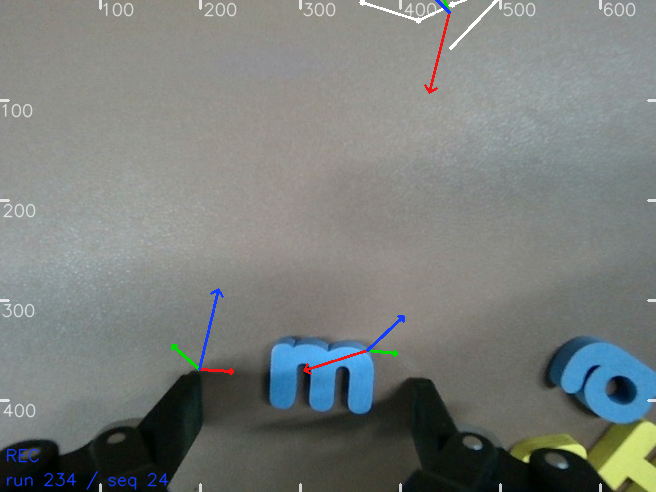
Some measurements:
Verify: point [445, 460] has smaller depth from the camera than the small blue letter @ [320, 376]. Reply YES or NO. YES.
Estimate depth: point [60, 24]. 13.9 centimetres.
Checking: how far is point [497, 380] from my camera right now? 14.6 centimetres.
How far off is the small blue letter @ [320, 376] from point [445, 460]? 5.3 centimetres.
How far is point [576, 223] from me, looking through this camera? 14.2 centimetres.
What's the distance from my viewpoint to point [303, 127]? 14.1 centimetres.
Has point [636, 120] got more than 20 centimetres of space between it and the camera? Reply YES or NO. NO.
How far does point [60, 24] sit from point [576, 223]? 19.7 centimetres.
